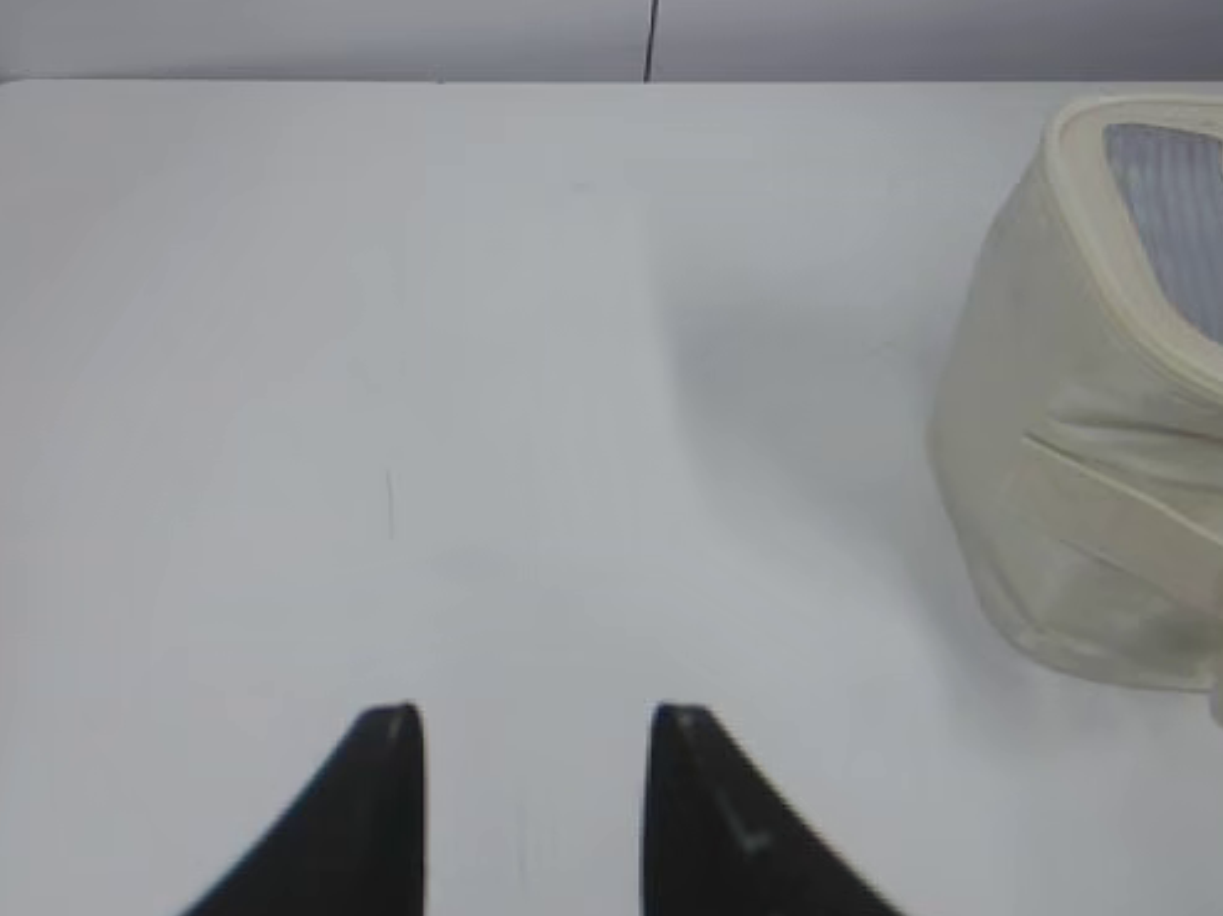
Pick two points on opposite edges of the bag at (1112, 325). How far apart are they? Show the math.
Real span ≈ 20.0 cm
Edges: (1112, 92), (1112, 684)
Span in pixels = 684 − 92 = 592 px
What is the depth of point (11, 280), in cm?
56.5
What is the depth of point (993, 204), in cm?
62.0
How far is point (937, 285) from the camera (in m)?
0.572
